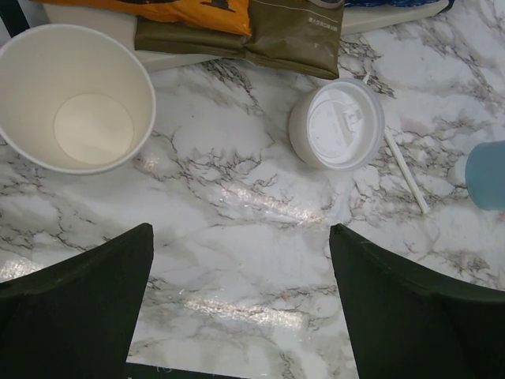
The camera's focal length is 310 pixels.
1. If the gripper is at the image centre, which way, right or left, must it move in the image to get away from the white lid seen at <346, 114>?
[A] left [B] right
A
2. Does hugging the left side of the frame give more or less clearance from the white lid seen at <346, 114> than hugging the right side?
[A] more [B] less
A
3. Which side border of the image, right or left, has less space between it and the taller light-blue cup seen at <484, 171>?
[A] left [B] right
B
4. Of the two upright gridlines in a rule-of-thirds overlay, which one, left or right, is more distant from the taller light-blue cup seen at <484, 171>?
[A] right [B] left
B
